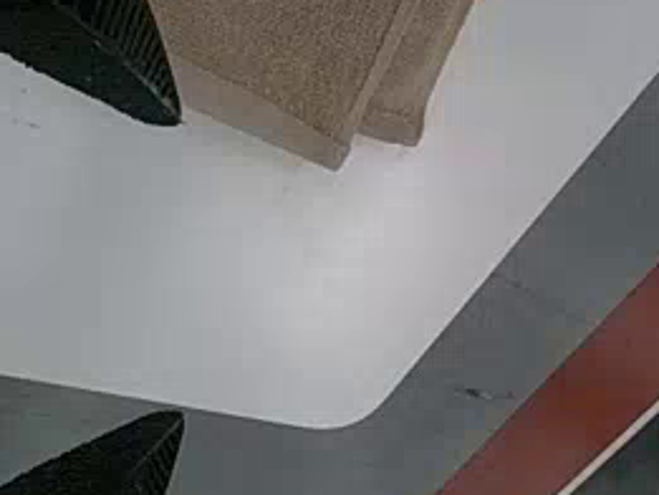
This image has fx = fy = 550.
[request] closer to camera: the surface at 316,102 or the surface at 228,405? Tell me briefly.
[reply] The surface at 316,102 sits closer.
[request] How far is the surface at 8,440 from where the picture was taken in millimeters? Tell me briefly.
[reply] Roughly 1268 millimeters from the viewpoint.
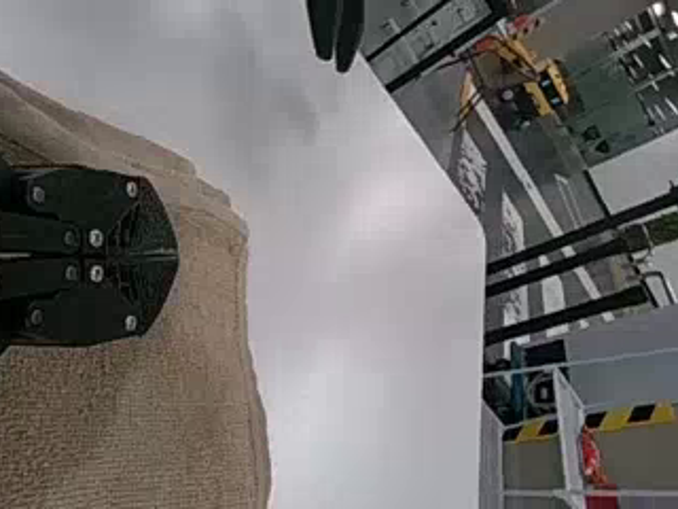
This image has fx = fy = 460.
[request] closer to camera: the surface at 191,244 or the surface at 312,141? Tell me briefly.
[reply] The surface at 191,244 sits closer.
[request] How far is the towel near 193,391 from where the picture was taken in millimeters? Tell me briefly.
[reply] Roughly 237 millimeters from the viewpoint.
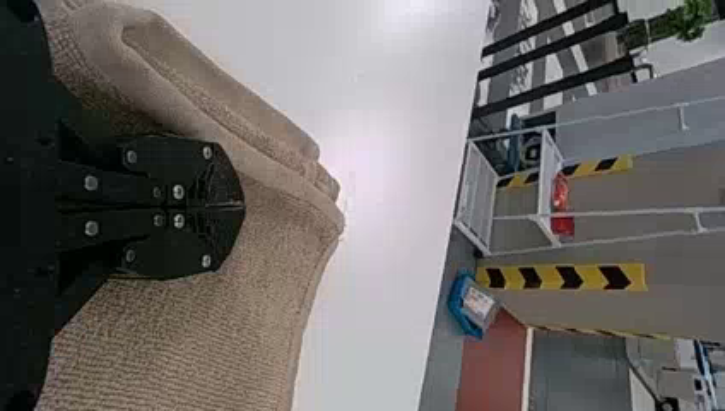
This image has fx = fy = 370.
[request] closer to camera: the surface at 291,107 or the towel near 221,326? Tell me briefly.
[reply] The towel near 221,326 sits closer.
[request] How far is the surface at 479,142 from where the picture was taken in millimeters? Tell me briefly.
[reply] Roughly 2374 millimeters from the viewpoint.
